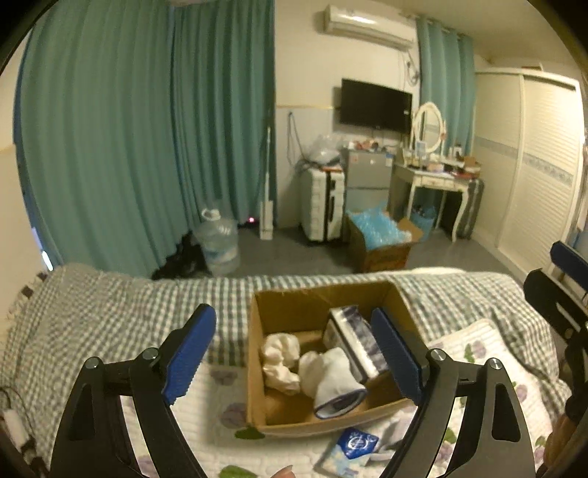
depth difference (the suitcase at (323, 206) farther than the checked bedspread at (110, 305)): 1.332 m.
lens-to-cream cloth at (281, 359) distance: 0.276 m.
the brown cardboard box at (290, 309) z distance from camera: 0.331 m.
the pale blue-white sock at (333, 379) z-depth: 0.217 m.
